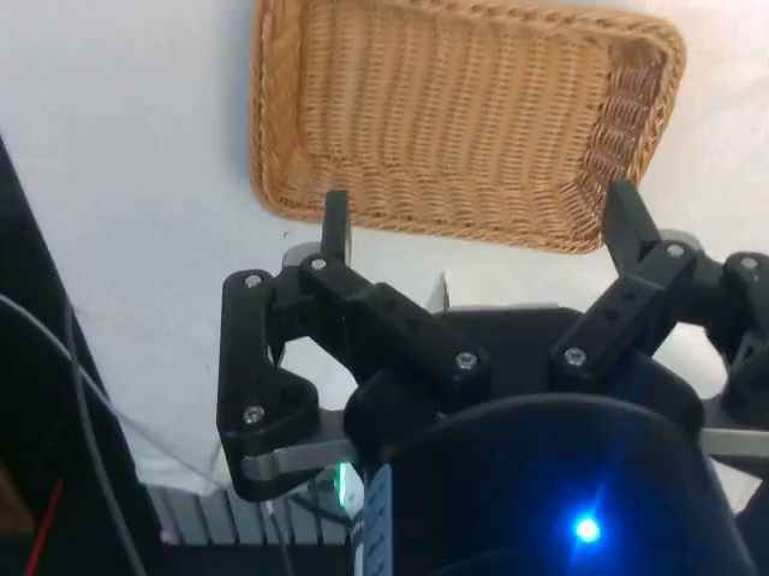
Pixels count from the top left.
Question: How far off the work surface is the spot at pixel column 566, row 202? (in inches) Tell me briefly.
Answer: Its height is 0.7 in.

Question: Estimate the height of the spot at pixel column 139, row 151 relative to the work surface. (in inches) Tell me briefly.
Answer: Its height is 0.0 in.

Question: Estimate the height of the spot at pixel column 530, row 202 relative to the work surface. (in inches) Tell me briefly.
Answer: Its height is 0.7 in.

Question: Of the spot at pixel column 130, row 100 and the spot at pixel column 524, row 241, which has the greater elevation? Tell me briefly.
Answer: The spot at pixel column 524, row 241 is higher.

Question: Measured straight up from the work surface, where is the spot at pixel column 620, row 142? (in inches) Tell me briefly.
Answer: Its height is 1.2 in.

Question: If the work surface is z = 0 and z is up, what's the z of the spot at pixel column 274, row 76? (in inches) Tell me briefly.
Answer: Its height is 1.9 in.

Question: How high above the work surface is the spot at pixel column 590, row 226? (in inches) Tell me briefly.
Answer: It's 1.7 in up.

